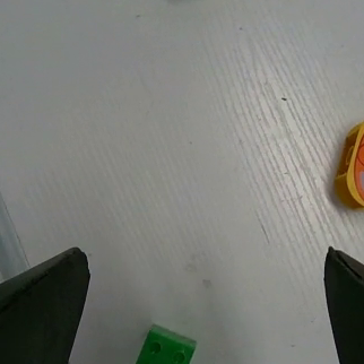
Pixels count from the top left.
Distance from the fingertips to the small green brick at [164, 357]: 15 centimeters.
